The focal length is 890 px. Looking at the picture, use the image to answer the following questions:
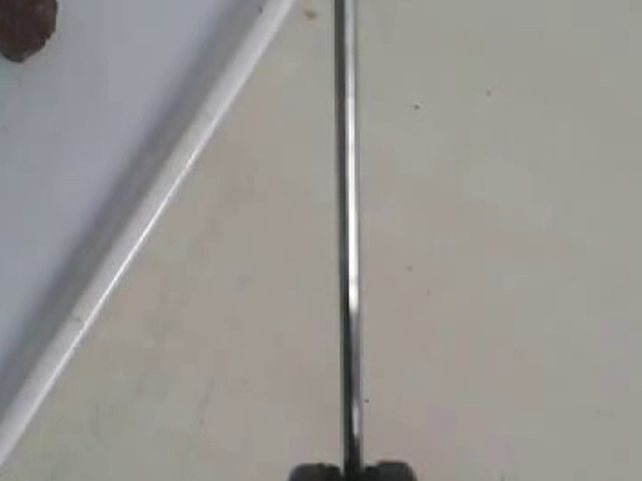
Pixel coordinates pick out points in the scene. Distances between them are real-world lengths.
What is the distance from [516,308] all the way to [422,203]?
0.040 meters

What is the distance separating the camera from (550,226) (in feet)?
0.818

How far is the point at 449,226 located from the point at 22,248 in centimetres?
12.4

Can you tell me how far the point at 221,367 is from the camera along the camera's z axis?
0.253 meters

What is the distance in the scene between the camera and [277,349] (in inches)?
9.93

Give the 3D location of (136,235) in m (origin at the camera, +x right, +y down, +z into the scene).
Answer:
(-0.052, -0.001, 0.255)

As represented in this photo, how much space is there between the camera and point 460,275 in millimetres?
250

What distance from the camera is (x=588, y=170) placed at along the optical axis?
0.251 metres

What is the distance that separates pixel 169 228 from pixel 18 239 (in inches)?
1.75

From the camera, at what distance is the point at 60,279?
26.1cm

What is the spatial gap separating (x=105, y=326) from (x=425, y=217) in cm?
9.8

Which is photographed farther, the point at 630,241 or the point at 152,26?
the point at 152,26

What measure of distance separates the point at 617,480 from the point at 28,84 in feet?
0.668

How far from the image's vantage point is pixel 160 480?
0.823 feet

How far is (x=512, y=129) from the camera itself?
25.5 cm

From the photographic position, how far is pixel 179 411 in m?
0.253

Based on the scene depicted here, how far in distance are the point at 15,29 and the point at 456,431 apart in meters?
0.168

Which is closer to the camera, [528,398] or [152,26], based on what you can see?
[528,398]

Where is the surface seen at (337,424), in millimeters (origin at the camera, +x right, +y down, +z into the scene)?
(5, 51, 247)

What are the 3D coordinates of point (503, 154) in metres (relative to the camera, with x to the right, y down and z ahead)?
(0.052, -0.024, 0.254)
